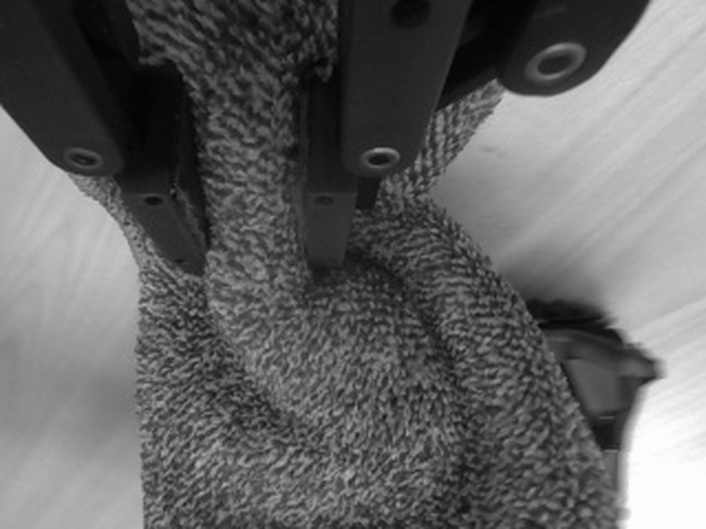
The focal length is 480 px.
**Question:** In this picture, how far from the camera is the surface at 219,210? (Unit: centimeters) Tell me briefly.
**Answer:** It's about 8.6 cm away.

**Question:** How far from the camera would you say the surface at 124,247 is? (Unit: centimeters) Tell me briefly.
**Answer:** Roughly 18.8 cm from the viewpoint.

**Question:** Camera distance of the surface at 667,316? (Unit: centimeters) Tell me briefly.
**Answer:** About 18.0 cm.

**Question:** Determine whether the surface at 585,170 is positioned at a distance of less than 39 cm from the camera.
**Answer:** Yes

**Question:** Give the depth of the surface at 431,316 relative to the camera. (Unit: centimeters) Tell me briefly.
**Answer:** 10.7 cm or so.

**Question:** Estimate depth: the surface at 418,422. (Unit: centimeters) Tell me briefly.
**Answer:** That's 10.1 cm.

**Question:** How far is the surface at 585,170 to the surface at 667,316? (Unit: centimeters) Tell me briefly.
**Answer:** My estimate is 6.6 cm.

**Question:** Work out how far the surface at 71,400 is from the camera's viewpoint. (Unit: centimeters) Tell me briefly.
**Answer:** It's roughly 24.2 cm from the lens.

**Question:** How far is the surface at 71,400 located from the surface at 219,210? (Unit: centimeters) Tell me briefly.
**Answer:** It's about 21.7 cm.

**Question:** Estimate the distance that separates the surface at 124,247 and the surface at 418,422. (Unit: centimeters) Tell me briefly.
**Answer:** I'd say 14.3 cm.

